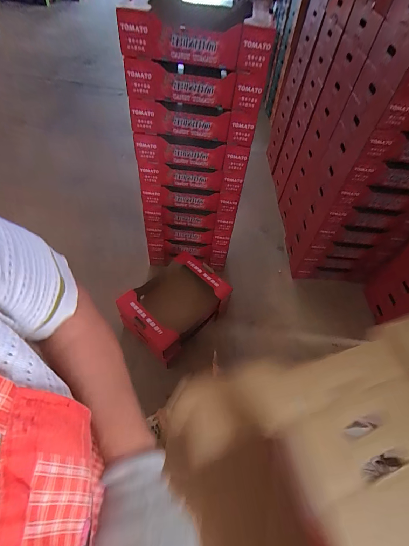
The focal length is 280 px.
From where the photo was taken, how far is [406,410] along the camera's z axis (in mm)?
426

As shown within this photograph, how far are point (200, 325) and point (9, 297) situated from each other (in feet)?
3.292

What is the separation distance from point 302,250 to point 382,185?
0.468 metres

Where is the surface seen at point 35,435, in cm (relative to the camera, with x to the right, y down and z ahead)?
(-10.3, 9.9, 17.1)

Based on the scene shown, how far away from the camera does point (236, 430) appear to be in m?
0.362

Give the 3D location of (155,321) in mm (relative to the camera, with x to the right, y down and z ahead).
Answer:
(-192, 192, 1096)

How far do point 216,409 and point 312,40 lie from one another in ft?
6.680

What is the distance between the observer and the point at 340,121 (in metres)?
1.217

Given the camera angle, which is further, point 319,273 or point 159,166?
point 319,273

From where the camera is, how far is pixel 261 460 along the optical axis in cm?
42.5

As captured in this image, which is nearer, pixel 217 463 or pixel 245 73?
pixel 217 463

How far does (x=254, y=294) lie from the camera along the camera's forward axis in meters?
1.622

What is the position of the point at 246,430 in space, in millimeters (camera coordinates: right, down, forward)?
(55, 204, 361)

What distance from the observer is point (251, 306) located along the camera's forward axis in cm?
162.9

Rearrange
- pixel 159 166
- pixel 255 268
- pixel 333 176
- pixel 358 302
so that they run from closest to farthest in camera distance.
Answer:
1. pixel 159 166
2. pixel 333 176
3. pixel 358 302
4. pixel 255 268

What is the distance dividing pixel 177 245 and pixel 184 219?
0.181m

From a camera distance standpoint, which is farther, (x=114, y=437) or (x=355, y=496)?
(x=355, y=496)

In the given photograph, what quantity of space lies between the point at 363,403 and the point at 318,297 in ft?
3.698

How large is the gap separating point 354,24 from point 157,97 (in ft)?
3.257

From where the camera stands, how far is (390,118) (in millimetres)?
841

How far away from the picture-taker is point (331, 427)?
0.397 meters

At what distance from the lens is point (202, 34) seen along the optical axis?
65.3 cm

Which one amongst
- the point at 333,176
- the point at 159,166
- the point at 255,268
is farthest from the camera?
the point at 255,268
